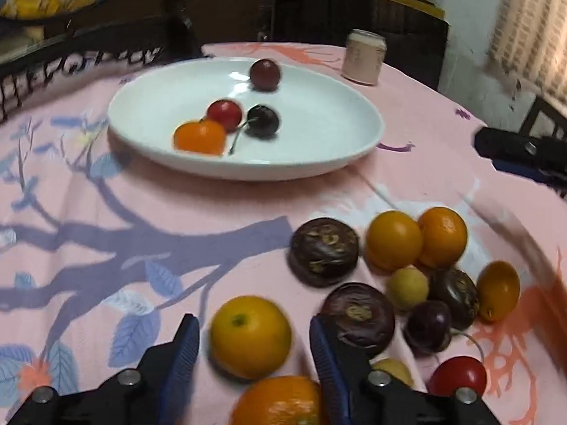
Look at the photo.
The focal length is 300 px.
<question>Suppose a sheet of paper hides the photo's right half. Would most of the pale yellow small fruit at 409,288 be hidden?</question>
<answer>Yes</answer>
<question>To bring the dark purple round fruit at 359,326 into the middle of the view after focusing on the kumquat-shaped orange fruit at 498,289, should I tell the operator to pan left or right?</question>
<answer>Left</answer>
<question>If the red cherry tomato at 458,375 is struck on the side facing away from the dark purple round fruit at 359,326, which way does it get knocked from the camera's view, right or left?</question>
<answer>Left</answer>
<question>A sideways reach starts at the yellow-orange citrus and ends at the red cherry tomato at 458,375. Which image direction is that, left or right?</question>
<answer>Right</answer>
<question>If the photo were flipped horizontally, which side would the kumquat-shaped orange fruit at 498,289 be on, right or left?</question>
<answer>Left</answer>
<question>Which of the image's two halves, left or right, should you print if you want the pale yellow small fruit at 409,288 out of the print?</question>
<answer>Left</answer>
